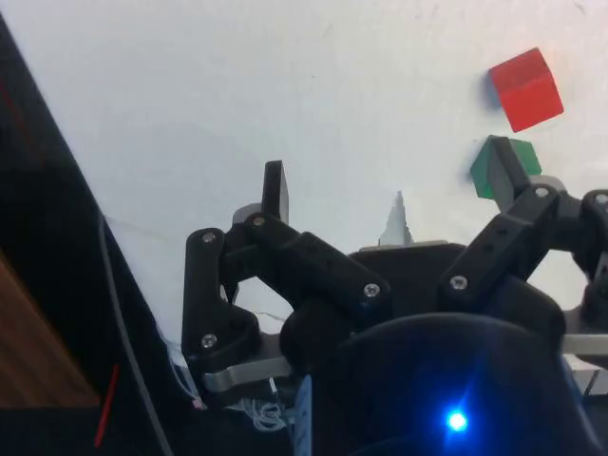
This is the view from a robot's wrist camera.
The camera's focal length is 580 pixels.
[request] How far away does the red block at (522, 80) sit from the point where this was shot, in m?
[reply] 0.531 meters.
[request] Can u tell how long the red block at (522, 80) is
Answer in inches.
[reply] 2.6 inches.
